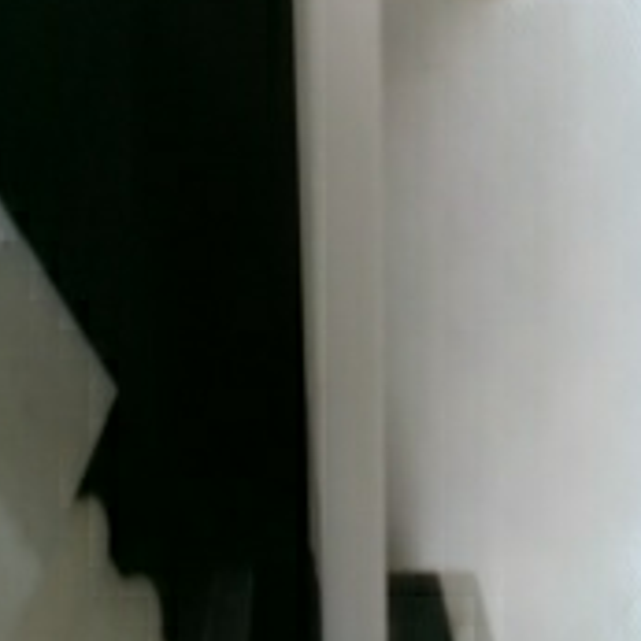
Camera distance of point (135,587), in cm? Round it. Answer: About 9 centimeters.
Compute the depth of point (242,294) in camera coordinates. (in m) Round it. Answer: About 0.09 meters.
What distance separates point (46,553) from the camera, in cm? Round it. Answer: About 7 centimeters.
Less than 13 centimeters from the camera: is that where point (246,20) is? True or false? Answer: True.
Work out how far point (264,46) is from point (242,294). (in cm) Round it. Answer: About 2 centimeters.
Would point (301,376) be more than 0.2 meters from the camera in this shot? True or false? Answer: False.
